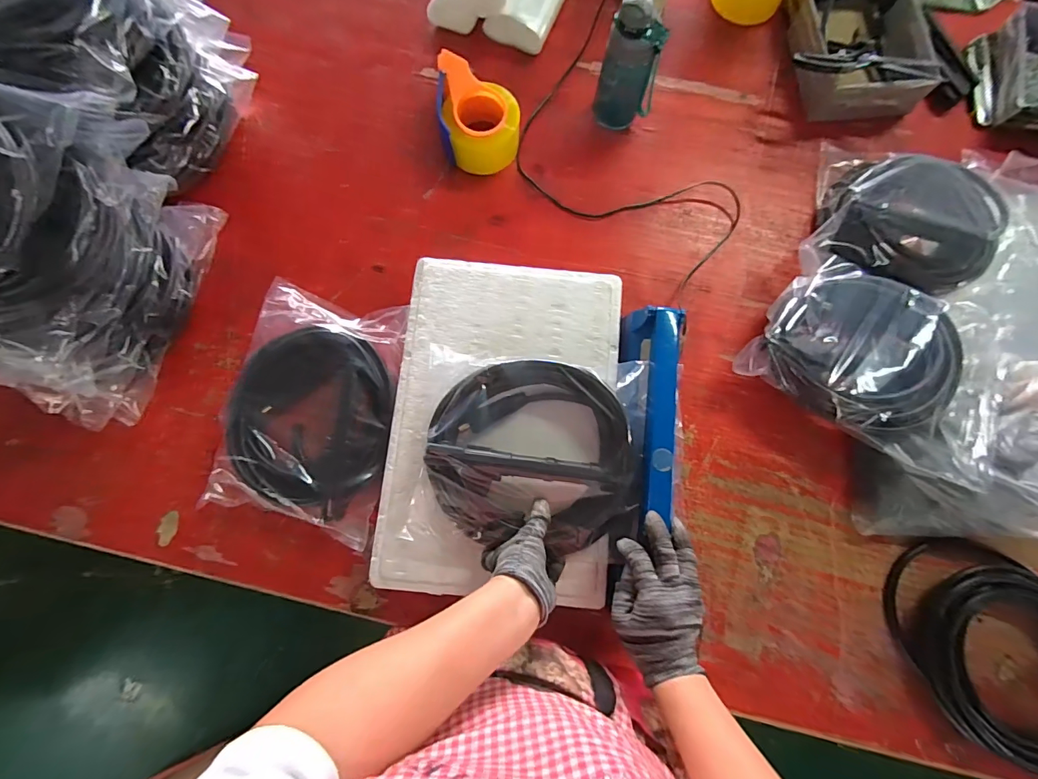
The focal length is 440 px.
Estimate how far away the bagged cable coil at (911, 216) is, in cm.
65.3
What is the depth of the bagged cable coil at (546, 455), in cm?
51.6
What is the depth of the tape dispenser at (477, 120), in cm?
69.0
